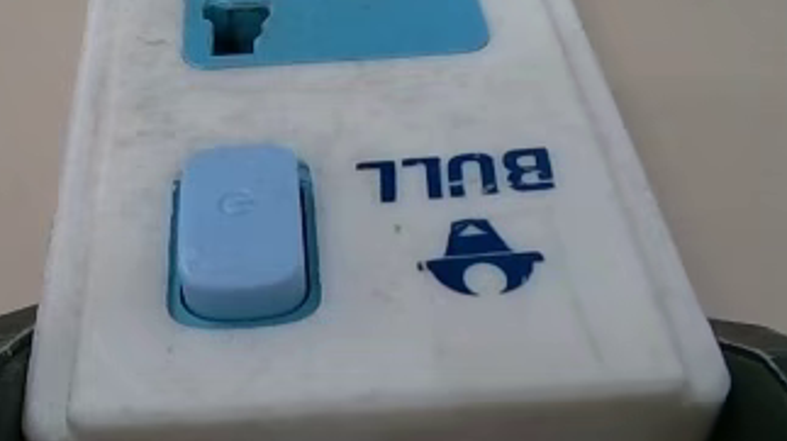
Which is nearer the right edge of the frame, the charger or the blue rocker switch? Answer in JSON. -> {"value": "the charger"}
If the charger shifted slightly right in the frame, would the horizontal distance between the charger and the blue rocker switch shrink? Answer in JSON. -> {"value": "no"}
